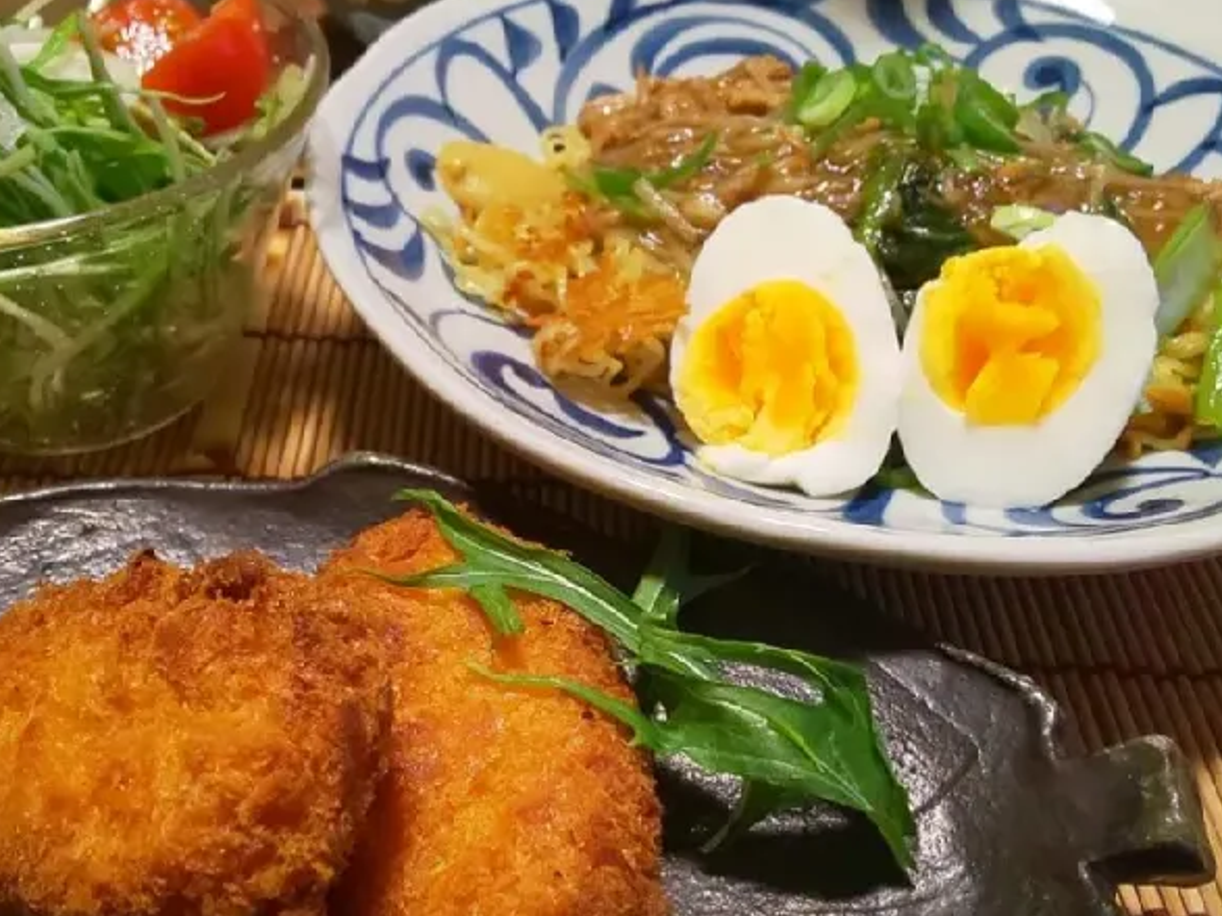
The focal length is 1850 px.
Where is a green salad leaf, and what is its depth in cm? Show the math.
Position in the image: (692, 677)
Endpoints: (400, 498), (912, 819)
Size in pixels = √((912 - 400)² + (819 - 498)²) = 604 px
Real size ≈ 8.9 cm
Depth = focal length · real size / size in pixels = 1850 · 8.9 / 604 = 27.3 cm
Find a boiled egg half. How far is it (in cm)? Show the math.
Position in the image: (787, 350)
Endpoints: (769, 196), (806, 494)
Size in pixels = √((806 - 769)² + (494 - 196)²) = 300 px
Real size ≈ 5.5 cm
Depth = focal length · real size / size in pixels = 1850 · 5.5 / 300 = 33.9 cm
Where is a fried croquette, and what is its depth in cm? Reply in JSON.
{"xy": [150, 765], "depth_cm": 25.1}
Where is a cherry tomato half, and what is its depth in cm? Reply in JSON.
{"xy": [217, 65], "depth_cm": 37.0}
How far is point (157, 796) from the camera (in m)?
0.25
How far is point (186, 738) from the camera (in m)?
0.25
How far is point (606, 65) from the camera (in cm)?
42.4
